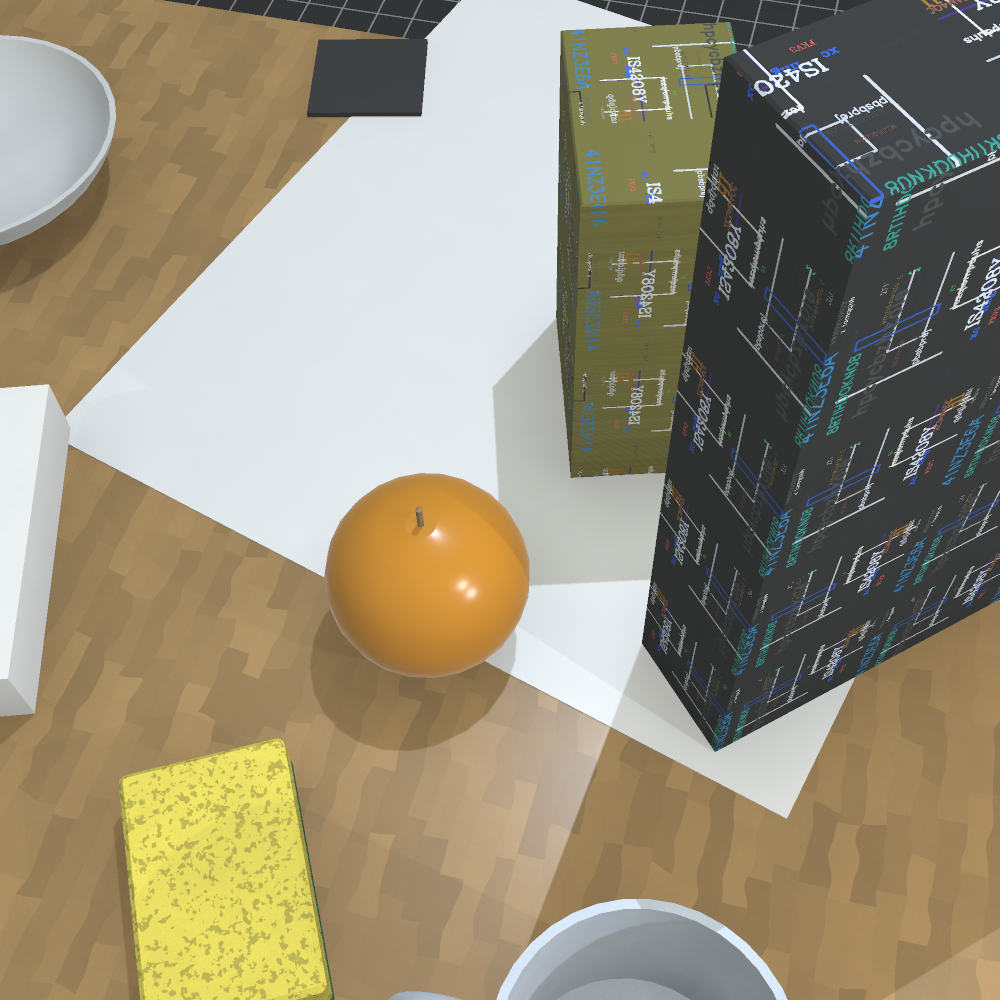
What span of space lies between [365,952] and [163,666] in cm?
14.6

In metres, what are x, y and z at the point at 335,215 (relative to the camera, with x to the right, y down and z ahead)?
(-0.085, -0.148, 0.683)

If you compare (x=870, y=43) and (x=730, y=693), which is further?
(x=730, y=693)

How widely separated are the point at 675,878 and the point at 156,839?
0.191 metres

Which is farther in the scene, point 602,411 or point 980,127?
point 602,411

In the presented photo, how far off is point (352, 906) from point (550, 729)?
4.01 inches

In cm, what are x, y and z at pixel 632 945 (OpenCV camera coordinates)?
(4.3, 14.5, 42.9)

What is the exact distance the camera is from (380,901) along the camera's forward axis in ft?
1.596

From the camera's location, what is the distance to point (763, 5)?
83.16 inches

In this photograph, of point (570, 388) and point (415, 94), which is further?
point (415, 94)

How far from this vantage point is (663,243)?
467mm

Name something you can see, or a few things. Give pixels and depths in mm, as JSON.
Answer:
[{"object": "box", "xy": [630, 231], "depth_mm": 462}]

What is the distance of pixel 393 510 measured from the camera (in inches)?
19.45

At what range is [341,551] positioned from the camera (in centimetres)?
49.7

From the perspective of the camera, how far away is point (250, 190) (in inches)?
27.39

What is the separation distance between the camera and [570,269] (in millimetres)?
517

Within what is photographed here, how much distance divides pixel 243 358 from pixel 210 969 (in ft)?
0.959

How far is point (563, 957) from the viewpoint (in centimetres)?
41.9
